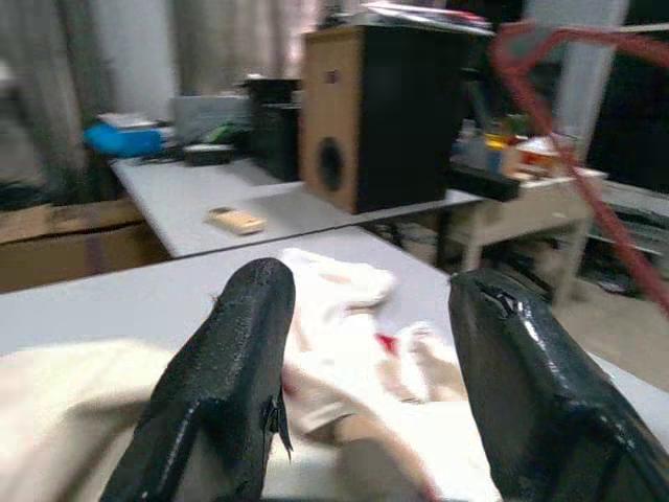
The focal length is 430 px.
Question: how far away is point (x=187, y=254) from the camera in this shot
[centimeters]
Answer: Around 68 cm.

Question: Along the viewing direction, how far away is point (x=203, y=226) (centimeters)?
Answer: 79 cm or so.

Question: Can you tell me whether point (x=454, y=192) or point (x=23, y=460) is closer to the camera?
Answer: point (x=23, y=460)

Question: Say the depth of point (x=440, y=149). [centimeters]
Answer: The camera is 91 cm from point (x=440, y=149).

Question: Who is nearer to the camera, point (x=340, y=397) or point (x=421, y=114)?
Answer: Point (x=340, y=397) is nearer.

